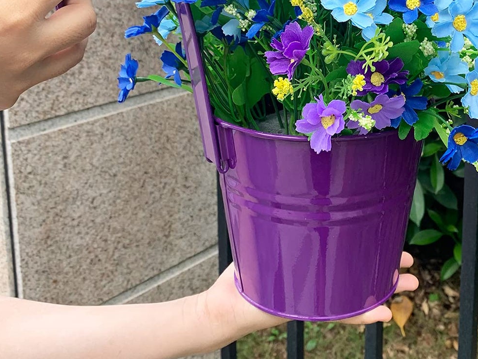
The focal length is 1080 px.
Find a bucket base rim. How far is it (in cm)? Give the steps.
Location: (314, 318)
Edge pixels: (238, 291), (389, 298)
Apparent size = √((389 − 238)² + (298 − 291)²) = 151 px
Physical size ≈ 11.8 cm
Depth = focal length × physical size ÷ apparent size = 1080 × 11.8 ÷ 151 = 84.4 cm
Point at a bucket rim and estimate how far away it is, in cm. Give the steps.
Location: (305, 139)
Edge pixels: (215, 123), (417, 141)
Apparent size = √((417 − 215)² + (141 − 123)²) = 203 px
Physical size ≈ 14.7 cm
Depth = focal length × physical size ÷ apparent size = 1080 × 14.7 ÷ 203 = 78.2 cm
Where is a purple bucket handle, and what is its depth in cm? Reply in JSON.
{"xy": [185, 37], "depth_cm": 77.0}
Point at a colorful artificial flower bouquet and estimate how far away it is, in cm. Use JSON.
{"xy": [337, 5], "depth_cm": 71.7}
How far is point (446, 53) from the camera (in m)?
0.769
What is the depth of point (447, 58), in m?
0.765
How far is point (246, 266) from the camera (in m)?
0.857
